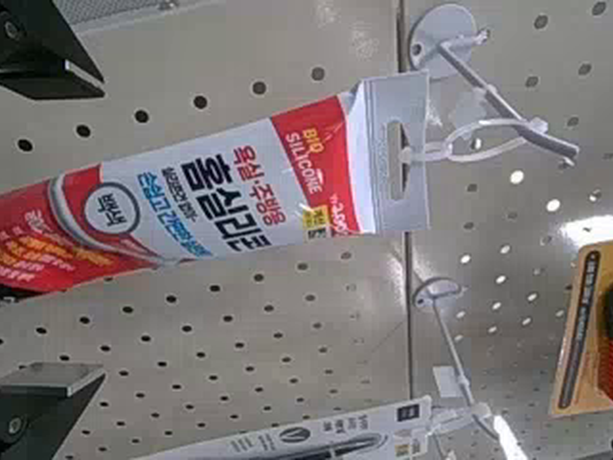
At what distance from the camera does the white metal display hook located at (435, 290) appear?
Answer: 300 mm
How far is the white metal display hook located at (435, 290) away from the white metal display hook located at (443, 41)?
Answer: 170 mm
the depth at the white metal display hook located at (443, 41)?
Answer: 199 mm
